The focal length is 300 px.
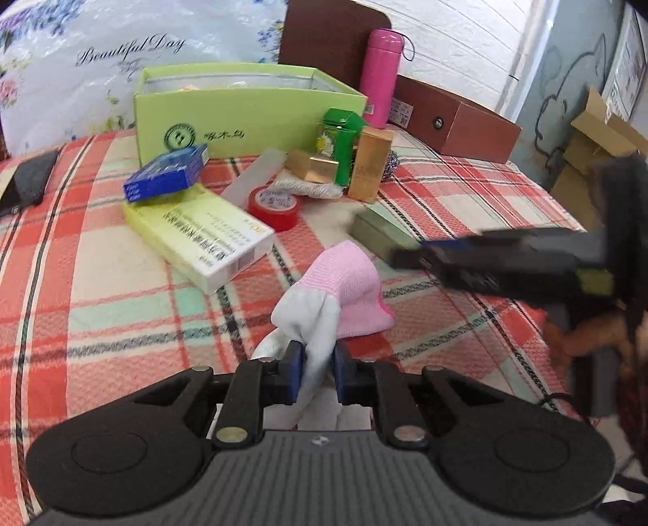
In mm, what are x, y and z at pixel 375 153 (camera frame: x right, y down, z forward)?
(55, -119, 276)

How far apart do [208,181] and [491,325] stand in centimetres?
29.8

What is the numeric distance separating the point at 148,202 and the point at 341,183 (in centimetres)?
18.7

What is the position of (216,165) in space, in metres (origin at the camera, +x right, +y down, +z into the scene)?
(-0.113, -0.119, 0.304)

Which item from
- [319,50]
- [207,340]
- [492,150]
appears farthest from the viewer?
[492,150]

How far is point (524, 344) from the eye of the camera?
0.22 m

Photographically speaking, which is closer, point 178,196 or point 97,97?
point 178,196

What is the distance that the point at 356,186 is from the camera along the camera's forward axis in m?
0.31

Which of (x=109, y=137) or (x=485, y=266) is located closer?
(x=485, y=266)

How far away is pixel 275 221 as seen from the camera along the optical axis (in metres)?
0.24

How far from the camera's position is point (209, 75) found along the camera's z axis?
347mm

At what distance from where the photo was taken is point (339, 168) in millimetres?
290

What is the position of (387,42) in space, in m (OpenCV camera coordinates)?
(0.117, -0.394, 0.392)

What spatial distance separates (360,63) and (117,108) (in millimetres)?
428

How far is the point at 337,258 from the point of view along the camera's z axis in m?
0.17

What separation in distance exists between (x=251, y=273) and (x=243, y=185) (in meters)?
0.11

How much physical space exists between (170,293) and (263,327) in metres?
0.07

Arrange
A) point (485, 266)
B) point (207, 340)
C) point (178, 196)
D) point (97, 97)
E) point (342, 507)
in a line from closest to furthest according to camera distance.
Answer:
point (342, 507), point (485, 266), point (207, 340), point (178, 196), point (97, 97)

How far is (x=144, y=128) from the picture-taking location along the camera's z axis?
24.1cm

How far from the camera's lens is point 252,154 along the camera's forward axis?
0.33 m

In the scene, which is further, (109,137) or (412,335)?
(109,137)

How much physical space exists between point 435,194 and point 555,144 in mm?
1129

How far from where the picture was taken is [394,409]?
0.228 feet
